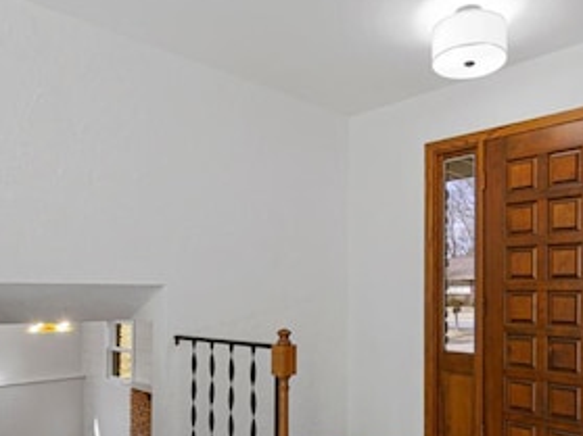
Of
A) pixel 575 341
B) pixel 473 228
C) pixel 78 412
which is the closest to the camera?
pixel 575 341

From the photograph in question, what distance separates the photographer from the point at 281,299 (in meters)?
3.47

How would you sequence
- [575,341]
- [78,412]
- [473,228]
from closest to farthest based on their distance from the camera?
1. [575,341]
2. [473,228]
3. [78,412]

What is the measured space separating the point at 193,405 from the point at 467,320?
5.54 ft

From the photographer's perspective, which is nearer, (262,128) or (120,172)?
(120,172)

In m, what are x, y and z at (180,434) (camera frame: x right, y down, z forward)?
(-0.62, 1.25, 2.96)

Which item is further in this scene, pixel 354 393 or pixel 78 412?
pixel 78 412

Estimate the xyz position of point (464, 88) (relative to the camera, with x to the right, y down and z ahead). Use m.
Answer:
(1.06, -0.76, 3.32)

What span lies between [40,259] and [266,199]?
4.51ft

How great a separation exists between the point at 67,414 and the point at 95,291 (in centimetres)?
410

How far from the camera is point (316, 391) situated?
3559 mm

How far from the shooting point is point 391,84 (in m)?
3.42

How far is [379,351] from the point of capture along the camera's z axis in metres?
3.59

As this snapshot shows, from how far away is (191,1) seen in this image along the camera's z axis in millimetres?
2652

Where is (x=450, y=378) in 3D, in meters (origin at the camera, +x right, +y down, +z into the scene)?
(1.00, 1.02, 3.18)

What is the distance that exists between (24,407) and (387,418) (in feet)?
14.4

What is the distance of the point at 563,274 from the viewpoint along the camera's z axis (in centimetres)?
269

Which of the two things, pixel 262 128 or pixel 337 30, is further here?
pixel 262 128

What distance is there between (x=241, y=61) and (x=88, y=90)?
85 centimetres

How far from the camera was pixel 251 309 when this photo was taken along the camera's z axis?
3333 mm

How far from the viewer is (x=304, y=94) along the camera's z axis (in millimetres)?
3684

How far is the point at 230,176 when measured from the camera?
3343 millimetres

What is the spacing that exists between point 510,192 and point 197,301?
6.21 ft
